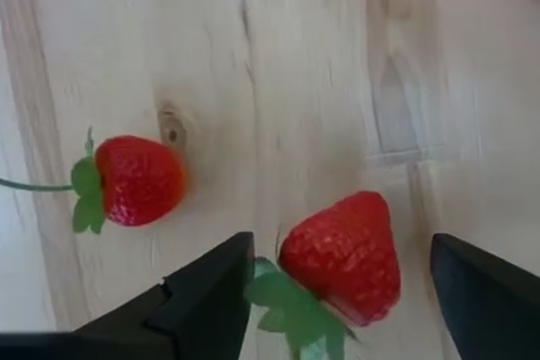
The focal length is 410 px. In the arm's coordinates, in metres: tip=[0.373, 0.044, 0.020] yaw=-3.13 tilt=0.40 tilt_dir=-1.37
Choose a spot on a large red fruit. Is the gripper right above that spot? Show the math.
Large red fruit: pixel (337, 258)
Spot straight below the gripper: (344, 250)
Error right in the picture ≈ -0.001 m
Error up in the picture ≈ 0.000 m
Picture right, in the arm's axes = (cos(yaw), sin(yaw)) = (cos(-3.13), sin(-3.13)) = (-1.000, -0.012)
Picture up, in the arm's axes = (-sin(yaw), cos(yaw)) = (0.012, -1.000)
Move = error right × picture right + error up × picture up = -0.001 × (-1.000, -0.012) + 0.000 × (0.012, -1.000) = (0.001, 0.000) m
New position = tip + move = (0.373, 0.044) + (0.001, 0.000) = (0.374, 0.044) m
Distance to move = √(0.001² + 0.000²) = 0.001 m
Lined up (within 0.02 m)? 0.001 < 0.02, so yes
